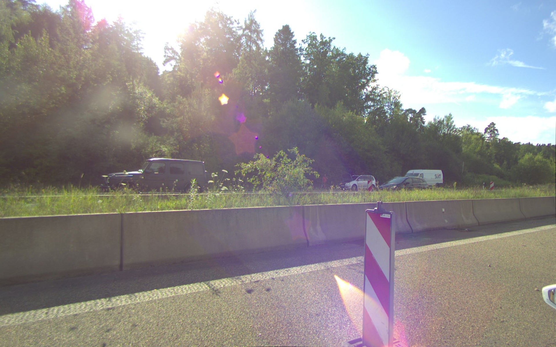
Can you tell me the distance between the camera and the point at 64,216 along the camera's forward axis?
13.7 feet

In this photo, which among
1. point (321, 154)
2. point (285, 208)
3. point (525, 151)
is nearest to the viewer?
point (285, 208)

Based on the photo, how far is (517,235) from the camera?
775cm

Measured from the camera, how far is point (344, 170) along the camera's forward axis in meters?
35.4

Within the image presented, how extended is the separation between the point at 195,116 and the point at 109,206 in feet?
78.2

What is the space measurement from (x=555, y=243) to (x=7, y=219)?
10597mm

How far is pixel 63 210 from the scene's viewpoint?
15.2 ft

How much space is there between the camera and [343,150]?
32.7 meters

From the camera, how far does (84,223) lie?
14.1 ft

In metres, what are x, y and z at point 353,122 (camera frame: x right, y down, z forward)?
(9.23, -6.46, 35.97)

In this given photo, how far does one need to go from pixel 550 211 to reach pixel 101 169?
1101 inches

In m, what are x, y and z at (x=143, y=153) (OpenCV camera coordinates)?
(-12.17, -1.92, 25.38)

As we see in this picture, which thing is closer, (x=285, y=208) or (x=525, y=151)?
(x=285, y=208)

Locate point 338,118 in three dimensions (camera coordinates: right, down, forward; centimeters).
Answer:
(729, -680, 3552)

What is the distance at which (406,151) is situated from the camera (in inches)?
1601

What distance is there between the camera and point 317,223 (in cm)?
656

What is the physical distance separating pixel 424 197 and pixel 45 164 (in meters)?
25.2

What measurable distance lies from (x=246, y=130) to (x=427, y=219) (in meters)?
23.8

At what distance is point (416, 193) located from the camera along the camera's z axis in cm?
883

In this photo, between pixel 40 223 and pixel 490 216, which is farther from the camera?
pixel 490 216

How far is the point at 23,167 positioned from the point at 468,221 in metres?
27.3

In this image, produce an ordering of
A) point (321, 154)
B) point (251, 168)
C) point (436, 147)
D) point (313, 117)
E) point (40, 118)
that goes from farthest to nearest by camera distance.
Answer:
1. point (436, 147)
2. point (321, 154)
3. point (313, 117)
4. point (40, 118)
5. point (251, 168)

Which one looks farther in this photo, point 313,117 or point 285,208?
point 313,117
